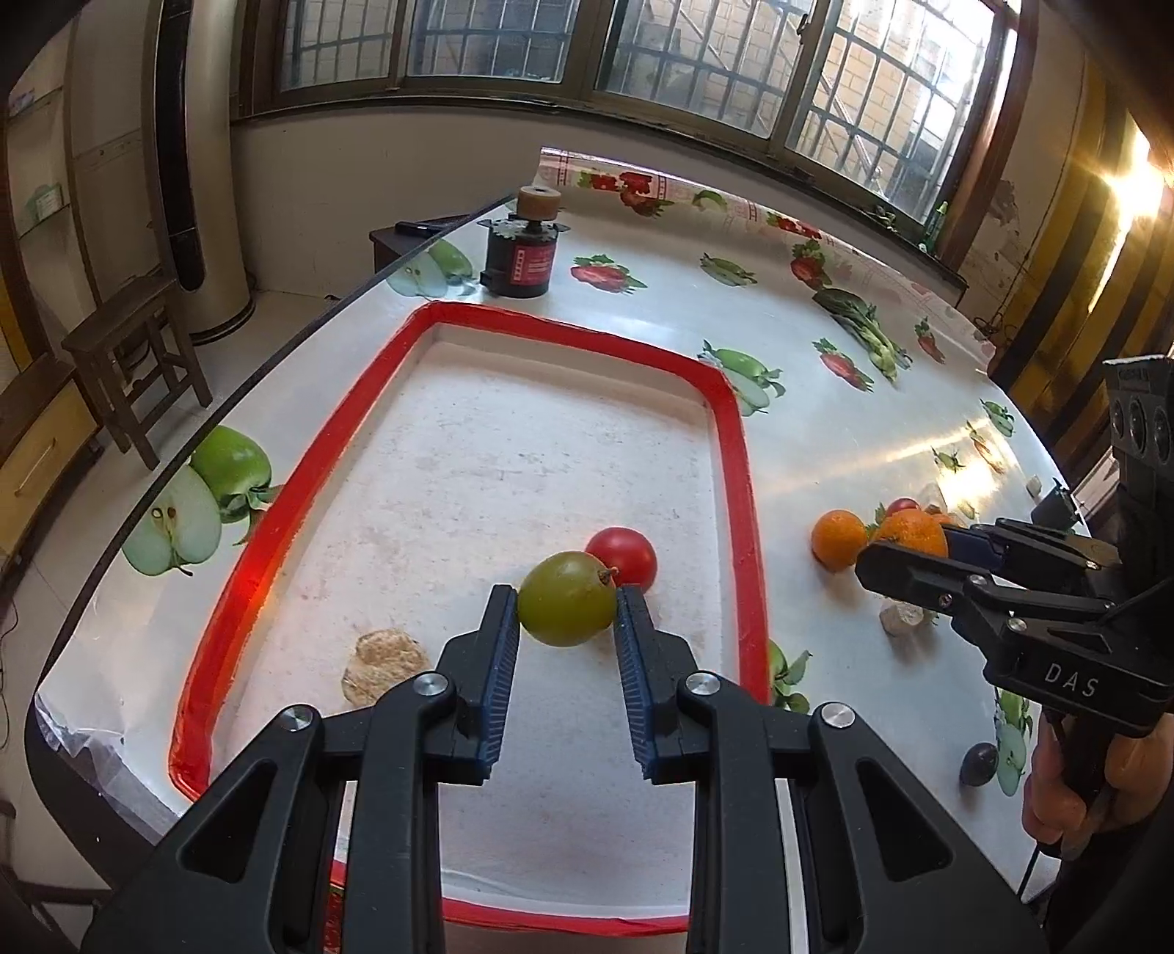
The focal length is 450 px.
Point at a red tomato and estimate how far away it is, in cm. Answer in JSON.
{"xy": [617, 548], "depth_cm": 18.1}
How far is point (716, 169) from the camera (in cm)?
104.1
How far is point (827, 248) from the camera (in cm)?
52.8
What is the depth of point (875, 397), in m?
0.383
